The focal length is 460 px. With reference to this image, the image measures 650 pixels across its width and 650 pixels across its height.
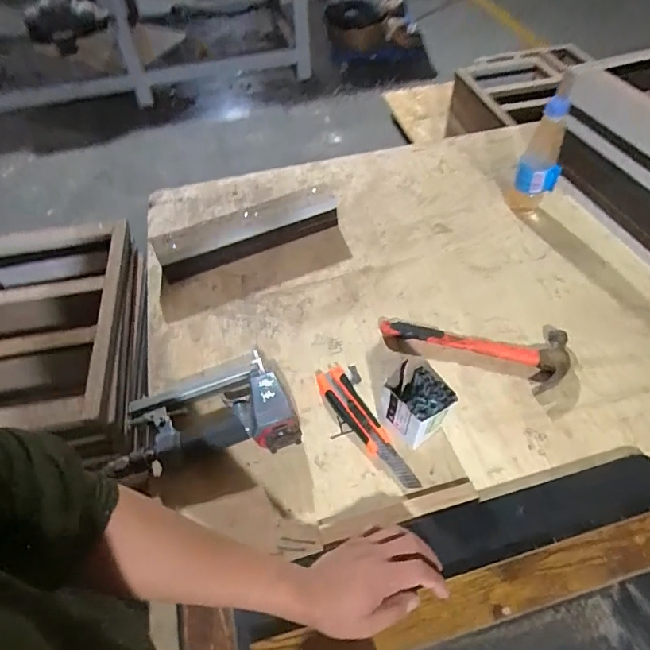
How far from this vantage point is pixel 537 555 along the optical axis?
463mm

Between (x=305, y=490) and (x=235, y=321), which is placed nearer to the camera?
(x=305, y=490)

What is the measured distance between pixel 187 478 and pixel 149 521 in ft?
0.63

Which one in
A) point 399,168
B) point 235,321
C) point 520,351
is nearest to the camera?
point 520,351

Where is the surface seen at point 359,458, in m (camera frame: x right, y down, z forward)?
(0.042, 0.162, 0.564)

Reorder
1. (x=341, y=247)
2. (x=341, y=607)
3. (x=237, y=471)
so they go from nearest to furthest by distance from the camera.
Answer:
(x=341, y=607), (x=237, y=471), (x=341, y=247)

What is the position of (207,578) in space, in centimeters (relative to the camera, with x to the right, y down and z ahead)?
(-9.6, 20.7, 37.7)

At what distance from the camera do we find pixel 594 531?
0.48 m

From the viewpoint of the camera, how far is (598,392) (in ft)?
2.01

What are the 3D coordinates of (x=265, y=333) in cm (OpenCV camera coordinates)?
(-8.8, 1.2, 69.0)

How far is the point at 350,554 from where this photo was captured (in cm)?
45.1

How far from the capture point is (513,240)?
0.81 meters

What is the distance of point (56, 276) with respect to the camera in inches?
44.73

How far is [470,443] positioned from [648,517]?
0.622ft

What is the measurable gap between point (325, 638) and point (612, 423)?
0.43 meters

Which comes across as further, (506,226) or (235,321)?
(506,226)

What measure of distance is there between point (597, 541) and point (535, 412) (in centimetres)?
16.5

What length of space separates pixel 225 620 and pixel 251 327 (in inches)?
14.96

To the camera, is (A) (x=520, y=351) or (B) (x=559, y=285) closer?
(A) (x=520, y=351)

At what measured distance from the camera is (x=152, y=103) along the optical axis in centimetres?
242.7

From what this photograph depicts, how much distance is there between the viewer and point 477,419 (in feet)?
1.94

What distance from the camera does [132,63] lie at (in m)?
2.21

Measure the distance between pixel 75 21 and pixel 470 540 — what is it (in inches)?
100.52
